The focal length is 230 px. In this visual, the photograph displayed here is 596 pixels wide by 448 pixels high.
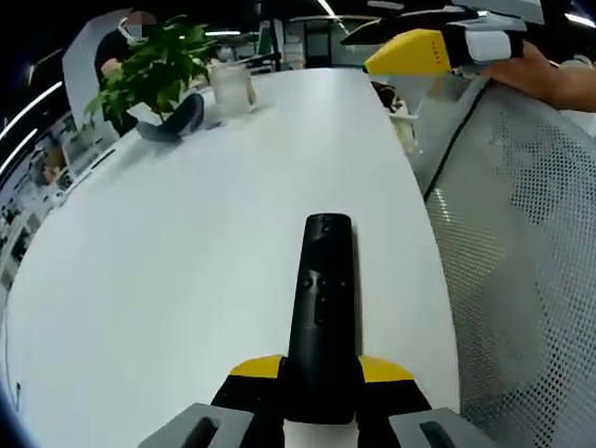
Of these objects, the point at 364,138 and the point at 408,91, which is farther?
the point at 408,91

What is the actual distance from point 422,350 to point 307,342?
0.078m

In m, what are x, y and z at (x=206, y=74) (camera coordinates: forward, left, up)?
(0.473, 0.257, 0.404)

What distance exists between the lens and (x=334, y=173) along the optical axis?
258 millimetres

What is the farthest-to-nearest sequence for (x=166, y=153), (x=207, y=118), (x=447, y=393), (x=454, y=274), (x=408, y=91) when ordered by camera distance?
(x=408, y=91) > (x=207, y=118) > (x=166, y=153) > (x=454, y=274) > (x=447, y=393)

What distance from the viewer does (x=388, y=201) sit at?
8.40 inches

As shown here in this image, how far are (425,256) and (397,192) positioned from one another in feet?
0.280

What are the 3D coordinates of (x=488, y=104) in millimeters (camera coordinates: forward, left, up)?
(136, -178, 124)

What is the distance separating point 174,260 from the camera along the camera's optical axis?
0.194 metres

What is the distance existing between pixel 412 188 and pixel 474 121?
0.107m

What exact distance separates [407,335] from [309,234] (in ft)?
0.313

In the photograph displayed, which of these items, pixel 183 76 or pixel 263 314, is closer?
pixel 263 314

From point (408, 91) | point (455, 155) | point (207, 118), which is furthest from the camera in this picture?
point (408, 91)

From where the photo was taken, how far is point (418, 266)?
0.156 meters

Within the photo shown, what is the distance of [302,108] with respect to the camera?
0.466m

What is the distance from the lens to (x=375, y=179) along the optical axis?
0.790 ft

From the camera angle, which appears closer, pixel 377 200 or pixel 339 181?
pixel 377 200

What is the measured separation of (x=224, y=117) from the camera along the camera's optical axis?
0.494m

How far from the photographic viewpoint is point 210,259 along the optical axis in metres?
0.190

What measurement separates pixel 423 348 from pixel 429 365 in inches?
0.50

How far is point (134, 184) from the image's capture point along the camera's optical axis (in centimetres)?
33.5

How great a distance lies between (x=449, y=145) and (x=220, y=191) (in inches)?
10.48

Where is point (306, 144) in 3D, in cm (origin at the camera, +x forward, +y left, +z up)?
(32.2, -1.1, 11.8)
